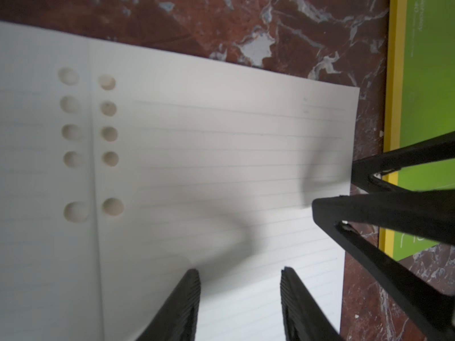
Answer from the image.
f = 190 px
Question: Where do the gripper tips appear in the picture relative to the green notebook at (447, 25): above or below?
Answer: The gripper tips appear below the green notebook at (447, 25) in the picture.

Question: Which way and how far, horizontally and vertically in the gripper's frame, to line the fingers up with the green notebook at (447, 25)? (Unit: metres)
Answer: Go 0.18 m right and 0.12 m up.

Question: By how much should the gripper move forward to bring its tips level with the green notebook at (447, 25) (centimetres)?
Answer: Approximately 13 cm.

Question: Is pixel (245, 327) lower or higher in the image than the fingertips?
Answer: Pixel (245, 327) is lower in the image.

